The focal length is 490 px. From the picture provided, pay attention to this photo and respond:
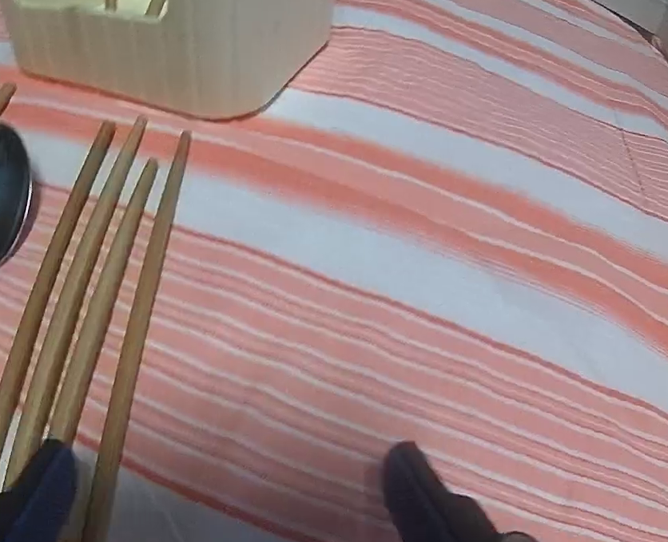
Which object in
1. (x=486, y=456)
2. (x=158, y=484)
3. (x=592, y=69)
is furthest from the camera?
(x=592, y=69)

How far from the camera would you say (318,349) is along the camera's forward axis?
0.148 m

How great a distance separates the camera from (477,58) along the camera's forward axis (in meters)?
0.280

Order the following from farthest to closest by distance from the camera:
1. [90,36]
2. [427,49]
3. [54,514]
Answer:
[427,49] → [90,36] → [54,514]

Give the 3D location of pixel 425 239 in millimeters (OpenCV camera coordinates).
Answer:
(34, -12, 181)

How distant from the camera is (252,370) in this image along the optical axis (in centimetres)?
14.0

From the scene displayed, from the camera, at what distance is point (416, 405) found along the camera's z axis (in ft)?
0.469

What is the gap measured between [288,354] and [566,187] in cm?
15.9

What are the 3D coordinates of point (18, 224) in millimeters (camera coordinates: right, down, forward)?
(-112, -19, 150)

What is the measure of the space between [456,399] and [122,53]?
0.626 feet

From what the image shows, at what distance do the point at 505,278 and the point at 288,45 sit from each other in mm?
138

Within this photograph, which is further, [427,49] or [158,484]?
[427,49]

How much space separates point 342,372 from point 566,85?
0.261m

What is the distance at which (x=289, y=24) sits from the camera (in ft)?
0.660

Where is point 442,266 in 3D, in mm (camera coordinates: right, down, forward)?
(39, -2, 175)

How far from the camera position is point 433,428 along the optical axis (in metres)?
0.139

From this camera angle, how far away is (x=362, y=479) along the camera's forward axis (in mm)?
127

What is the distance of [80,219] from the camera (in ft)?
0.532

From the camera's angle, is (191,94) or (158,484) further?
(191,94)

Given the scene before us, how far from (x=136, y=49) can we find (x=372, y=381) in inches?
6.45

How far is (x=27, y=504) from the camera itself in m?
0.072

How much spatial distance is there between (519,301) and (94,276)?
0.150 metres

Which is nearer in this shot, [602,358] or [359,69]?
[602,358]
